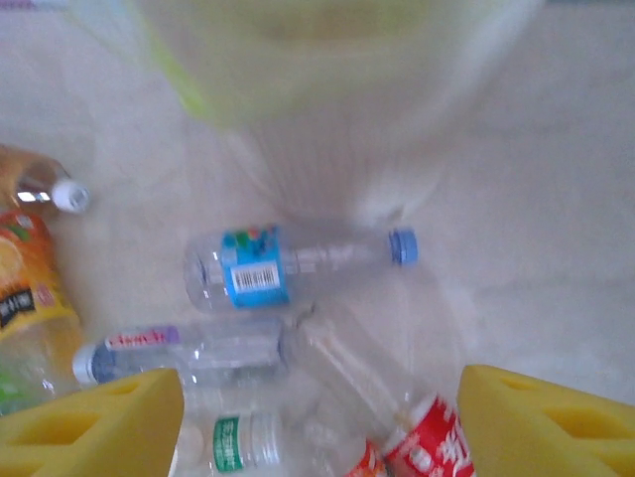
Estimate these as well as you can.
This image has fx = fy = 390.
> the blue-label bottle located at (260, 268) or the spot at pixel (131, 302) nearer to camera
Going with the blue-label bottle located at (260, 268).
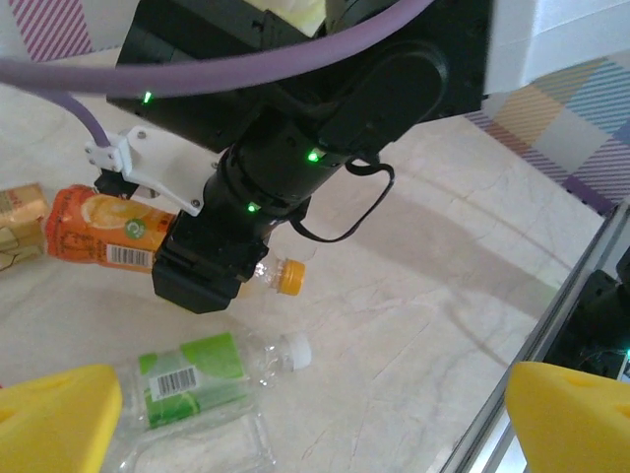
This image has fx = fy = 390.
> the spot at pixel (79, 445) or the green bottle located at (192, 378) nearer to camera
Going with the spot at pixel (79, 445).
